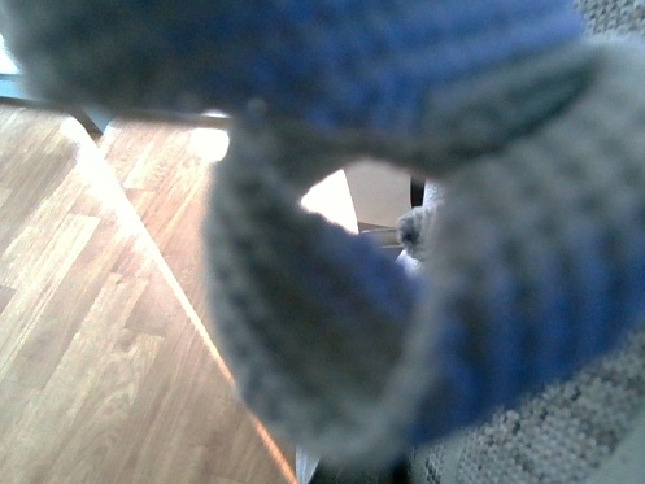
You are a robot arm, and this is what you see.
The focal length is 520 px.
pixel column 545, row 441 depth:
2.6 in
distance between pixel column 518, row 199 and pixel column 330, row 22:
1.2 in
pixel column 518, row 199 depth estimate:
2.4 in
depth to pixel column 478, row 14:
2.5 in
depth reading for pixel column 330, row 22:
2.4 in
depth at pixel column 232, row 142:
2.7 in
